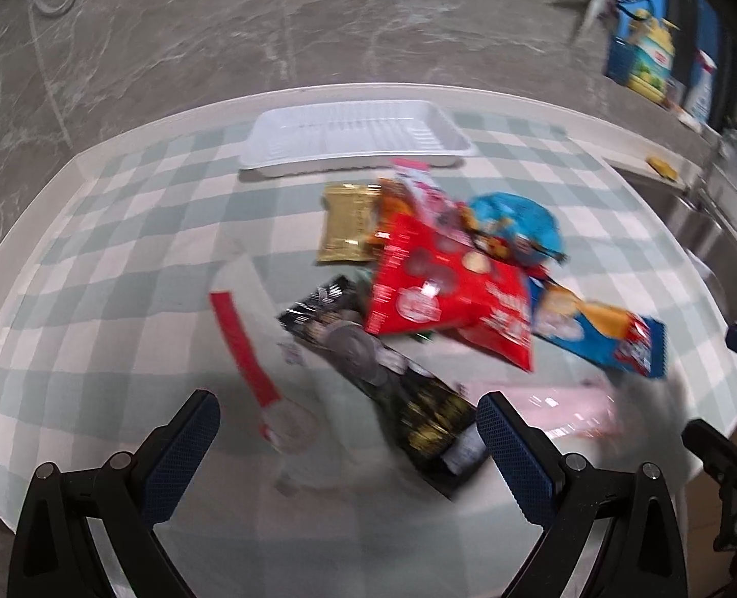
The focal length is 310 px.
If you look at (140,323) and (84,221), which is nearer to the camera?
(140,323)

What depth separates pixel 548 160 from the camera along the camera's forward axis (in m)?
0.398

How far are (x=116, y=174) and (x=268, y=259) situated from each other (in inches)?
15.60

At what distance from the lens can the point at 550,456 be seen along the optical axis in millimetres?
65

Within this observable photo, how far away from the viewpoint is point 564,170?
38.3cm

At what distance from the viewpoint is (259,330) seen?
19.7cm

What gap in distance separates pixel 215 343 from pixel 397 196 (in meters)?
0.195

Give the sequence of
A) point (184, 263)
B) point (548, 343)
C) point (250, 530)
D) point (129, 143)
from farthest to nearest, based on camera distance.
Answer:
point (129, 143), point (184, 263), point (548, 343), point (250, 530)

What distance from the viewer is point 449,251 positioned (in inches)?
7.38

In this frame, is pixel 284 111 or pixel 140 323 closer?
pixel 140 323

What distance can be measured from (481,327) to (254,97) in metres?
0.522

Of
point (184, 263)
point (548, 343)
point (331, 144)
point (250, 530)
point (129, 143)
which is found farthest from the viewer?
point (129, 143)

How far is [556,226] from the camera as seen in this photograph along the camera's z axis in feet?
0.693

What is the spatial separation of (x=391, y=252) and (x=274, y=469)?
147mm

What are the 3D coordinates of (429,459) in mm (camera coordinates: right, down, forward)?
(31, 79, 140)

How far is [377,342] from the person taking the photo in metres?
0.171

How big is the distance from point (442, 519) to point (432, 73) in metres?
0.627

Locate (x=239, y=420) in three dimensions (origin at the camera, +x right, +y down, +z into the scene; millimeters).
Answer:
(-79, 75, 173)

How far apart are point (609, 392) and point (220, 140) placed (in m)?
0.568

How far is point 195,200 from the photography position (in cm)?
31.2

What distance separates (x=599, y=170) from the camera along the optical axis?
1.351ft

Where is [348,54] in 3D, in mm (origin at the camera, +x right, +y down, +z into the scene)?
(-26, -421, 423)

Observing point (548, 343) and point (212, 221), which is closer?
point (548, 343)
